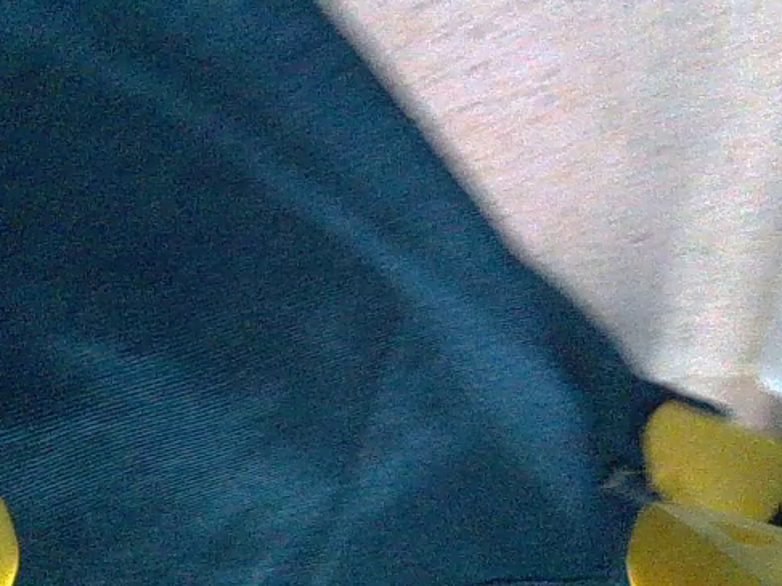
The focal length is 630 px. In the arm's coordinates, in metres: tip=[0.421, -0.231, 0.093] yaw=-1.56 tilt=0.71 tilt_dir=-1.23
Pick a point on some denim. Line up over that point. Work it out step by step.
Denim: at (198, 325)
Going straight down, the gripper lands at: (141, 398)
Error right in the picture ~ 0.015 m
Error up in the picture ~ 0.014 m
Picture right, in the arm's axes = (cos(yaw), sin(yaw)) = (cos(-1.56), sin(-1.56)) = (0.011, -1.000)
Picture up, in the arm's axes = (-sin(yaw), cos(yaw)) = (1.000, 0.011)
Move = error right * picture right + error up * picture up = 0.015 * (0.011, -1.000) + 0.014 * (1.000, 0.011) = (0.014, -0.015) m
New position = tip + move = (0.421, -0.231) + (0.014, -0.015) = (0.435, -0.246) m
Distance to move = sqrt(0.014**2 + (-0.015)**2) = 0.021 m
Already lined up (within 0.02 m)? 0.021 >= 0.02, so no
